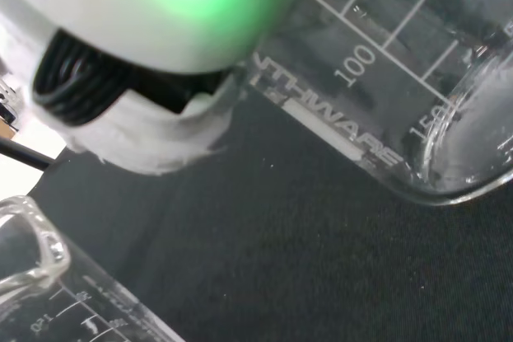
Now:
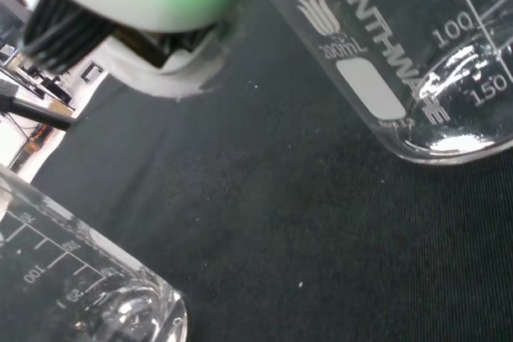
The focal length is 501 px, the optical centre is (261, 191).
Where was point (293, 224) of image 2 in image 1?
[334, 317]
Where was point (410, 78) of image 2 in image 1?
moved
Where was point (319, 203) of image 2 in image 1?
[359, 299]
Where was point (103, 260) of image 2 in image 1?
[148, 338]
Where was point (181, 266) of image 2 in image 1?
out of view
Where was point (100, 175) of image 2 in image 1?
[95, 228]
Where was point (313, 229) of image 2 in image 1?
[356, 326]
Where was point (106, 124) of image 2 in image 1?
[95, 172]
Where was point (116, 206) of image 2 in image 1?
[122, 266]
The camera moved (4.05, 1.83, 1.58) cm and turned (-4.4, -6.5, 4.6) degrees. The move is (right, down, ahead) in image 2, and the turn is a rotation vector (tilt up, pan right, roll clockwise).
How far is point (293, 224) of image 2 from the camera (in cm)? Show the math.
In image 1: (334, 317)
Lens distortion: small
Corrected for the turn = (334, 317) rotated by (4.4, 6.5, -4.6) degrees = (400, 271)
Shift in x = 400 - 293 = 107 px
Pixels from centre = 400 - 261 = 139 px
Depth = (focal length · move right - pixels from centre · move ahead) / shift = (501 · 4.05 - 139 · 1.58) / 107 = (2029.05 - 219.62) / 107 = 1809.43 / 107 = 16.9 cm
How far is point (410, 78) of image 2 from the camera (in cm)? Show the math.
In image 1: it moved, so can't triangulate
Estimated depth ≈ 11.7 cm
